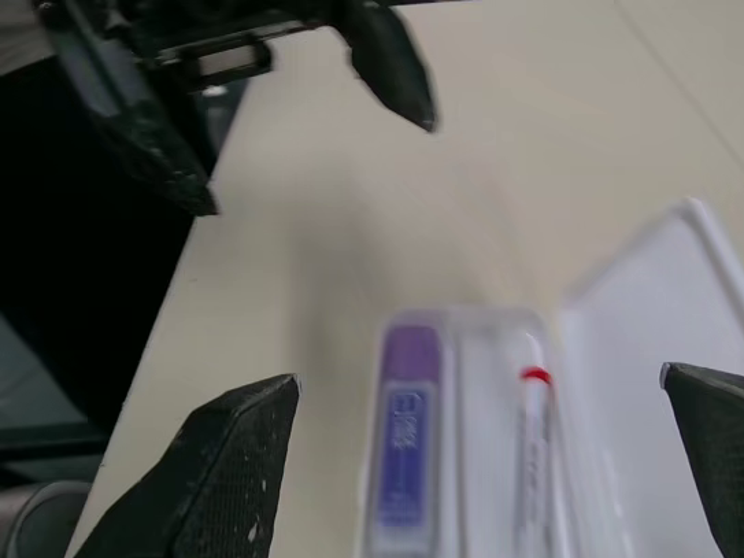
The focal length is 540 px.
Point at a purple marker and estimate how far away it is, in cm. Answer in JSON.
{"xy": [403, 517], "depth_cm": 23.3}
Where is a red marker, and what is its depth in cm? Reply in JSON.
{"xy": [535, 444], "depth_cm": 25.2}
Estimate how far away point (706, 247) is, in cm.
21.6
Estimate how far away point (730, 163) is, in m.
0.407
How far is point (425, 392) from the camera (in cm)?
27.4
